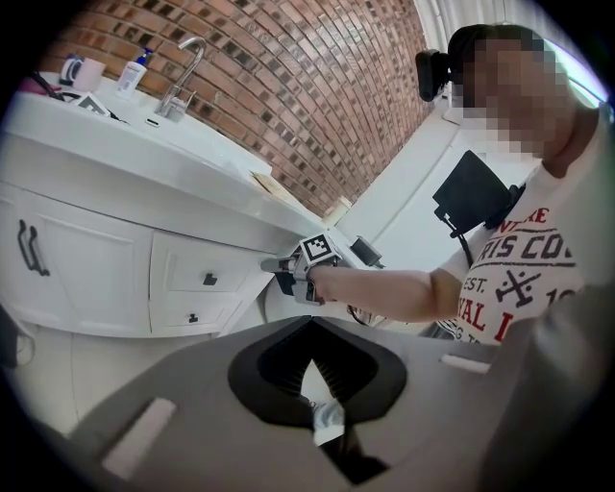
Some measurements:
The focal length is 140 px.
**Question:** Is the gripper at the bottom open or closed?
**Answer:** The gripper looks nearly closed, with its jaws meeting around a small gap.

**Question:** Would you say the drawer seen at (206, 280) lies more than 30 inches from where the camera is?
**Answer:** No.

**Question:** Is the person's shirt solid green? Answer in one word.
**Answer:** No

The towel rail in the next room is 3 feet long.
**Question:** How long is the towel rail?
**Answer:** The towel rail is 3 feet long.

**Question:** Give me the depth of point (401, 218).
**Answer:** Approx. 41 inches.

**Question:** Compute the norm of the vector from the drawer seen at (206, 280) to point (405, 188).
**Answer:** Approx. 57 inches.

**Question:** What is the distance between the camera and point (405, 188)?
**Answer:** Approx. 42 inches.

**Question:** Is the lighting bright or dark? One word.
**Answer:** Bright

